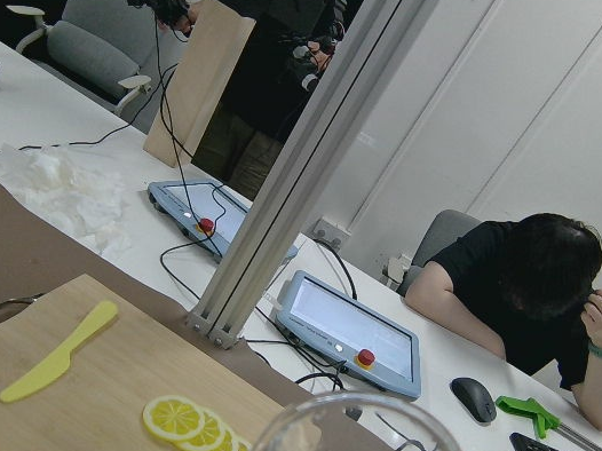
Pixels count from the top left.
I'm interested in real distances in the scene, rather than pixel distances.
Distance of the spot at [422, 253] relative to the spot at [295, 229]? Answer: 1.401 metres
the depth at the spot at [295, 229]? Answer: 0.592 metres
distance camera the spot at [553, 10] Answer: 2.145 metres
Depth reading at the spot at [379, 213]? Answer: 2.582 metres
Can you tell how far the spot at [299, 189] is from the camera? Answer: 0.576 metres
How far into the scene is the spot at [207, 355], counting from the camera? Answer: 0.627 metres
